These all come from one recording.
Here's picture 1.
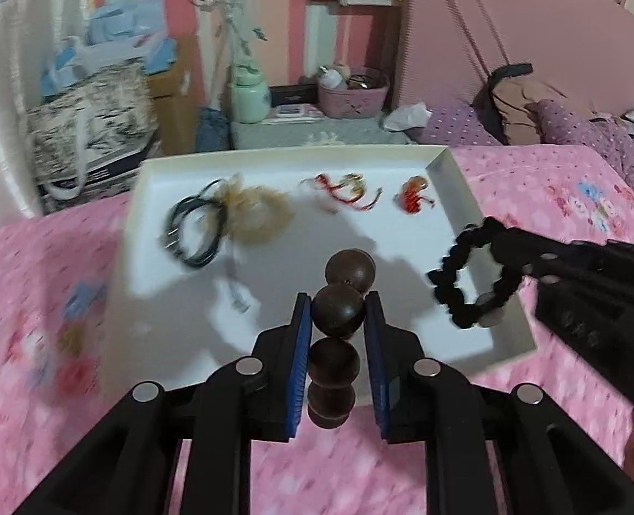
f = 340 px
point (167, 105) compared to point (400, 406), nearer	point (400, 406)
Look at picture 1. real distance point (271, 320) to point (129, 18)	75.7 centimeters
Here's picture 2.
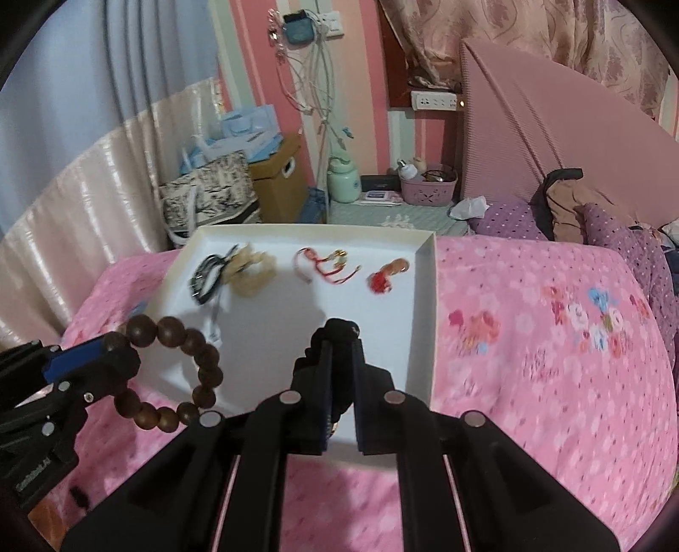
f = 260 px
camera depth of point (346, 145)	82.9 centimeters
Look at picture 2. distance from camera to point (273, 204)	72.3 centimeters
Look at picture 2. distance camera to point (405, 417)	6.8 centimeters
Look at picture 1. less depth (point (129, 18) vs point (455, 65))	point (129, 18)
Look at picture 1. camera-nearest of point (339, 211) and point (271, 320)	point (271, 320)
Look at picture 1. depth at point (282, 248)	29.9 centimeters
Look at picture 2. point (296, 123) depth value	77.5 centimeters
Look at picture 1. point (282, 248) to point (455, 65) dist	82.2 centimeters
